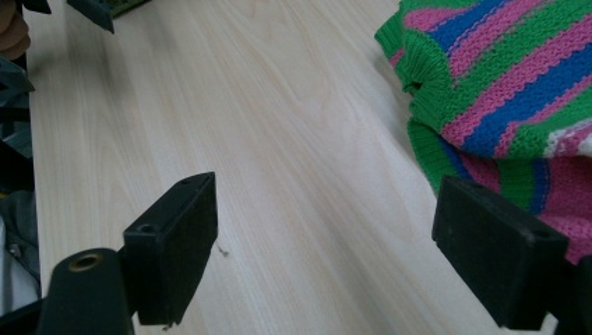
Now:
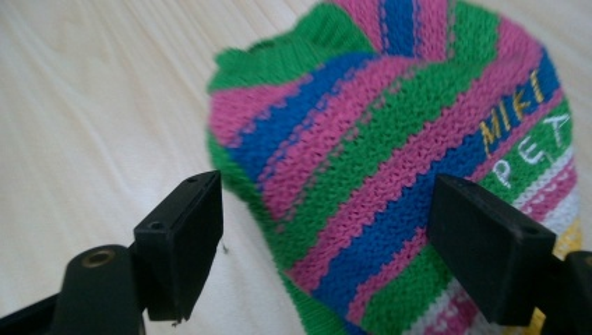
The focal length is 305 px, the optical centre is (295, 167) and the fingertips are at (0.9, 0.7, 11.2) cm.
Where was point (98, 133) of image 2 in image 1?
[277, 66]
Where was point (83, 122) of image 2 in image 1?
[265, 59]
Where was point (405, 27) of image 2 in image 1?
out of view
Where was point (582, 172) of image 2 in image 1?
out of view
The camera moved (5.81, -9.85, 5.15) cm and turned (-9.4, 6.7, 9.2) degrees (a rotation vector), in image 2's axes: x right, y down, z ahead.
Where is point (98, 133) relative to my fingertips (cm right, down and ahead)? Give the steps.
In image 1: (277, 66)
Lens distortion: small
Without the rotation = (277, 66) rotated by (9.4, -6.7, -9.2) degrees = (216, 12)
Shift in y = 12 - 133 = -121 px
Pixels from centre = 12 - 167 = -155 px
Depth = (focal length · move down - pixels from centre · move ahead) / shift = (305 · (-9.85) - (-155) · 5.15) / (-121) = (-3004.25 - (-798.25)) / (-121) = -2206 / (-121) = 18.2 cm
Right of the camera ≈ -11.9 cm
Down from the camera ≈ -2.1 cm
From the fingertips = (right, down, depth) - fingertips = (-11.9, -2.1, 18.2) - (0.9, 0.7, 11.2) = (-12.8, -2.8, 7.0) cm
If I closed now, would that point be between the fingertips? no
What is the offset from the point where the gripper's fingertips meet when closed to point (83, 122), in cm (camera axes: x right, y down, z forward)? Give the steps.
In image 1: (265, 59)
Lens distortion: small
Without the rotation = (265, 59) rotated by (9.4, -6.7, -9.2) degrees = (202, 6)
Shift in x = 202 - 83 = 119 px
Pixels from centre = 202 - 295 = -93 px
Depth = (focal length · move right - pixels from centre · move ahead) / shift = (305 · 5.81 - (-93) · 5.15) / 119 = (1772.05 - (-478.95)) / 119 = 2251 / 119 = 18.9 cm
Right of the camera ≈ -13.3 cm
Down from the camera ≈ -2.8 cm
From the fingertips = (right, down, depth) - fingertips = (-13.3, -2.8, 18.9) - (0.9, 0.7, 11.2) = (-14.2, -3.5, 7.7) cm
If I closed now, would that point be between the fingertips? no
